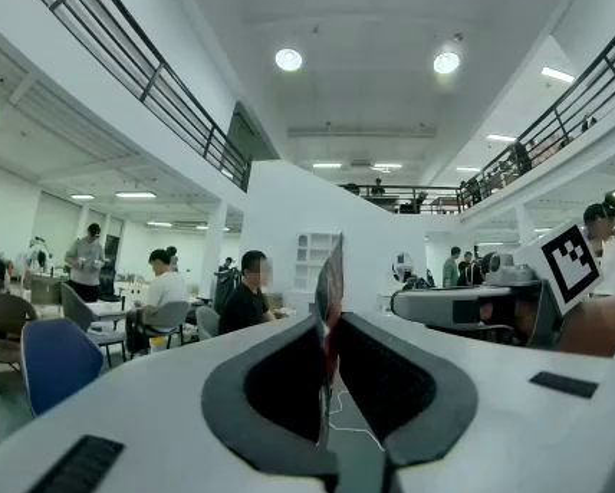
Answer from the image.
Given pixel 201,102 and pixel 400,168, return the one closer to the camera. Tell me briefly.
Pixel 201,102 is closer to the camera.
How far into the scene is pixel 515,108, counting from the camera? I need it in m. Tell me briefly.
Depth: 3.95 metres.
Give the depth of pixel 469,33 relative to the camera. I need it in m. Tell me briefly.
Looks like 2.56 metres.
For pixel 246,108 and pixel 213,84, which is farther from the camera? Tell me briefly.
It would be pixel 246,108.
Straight-line distance, pixel 213,84 to pixel 384,141? I need it in m. Tell me briefly.
Approximately 6.40 metres.
Give the depth of pixel 384,141 relative to the camera. I need it in m. Tell me briefly.
7.49 metres or so.
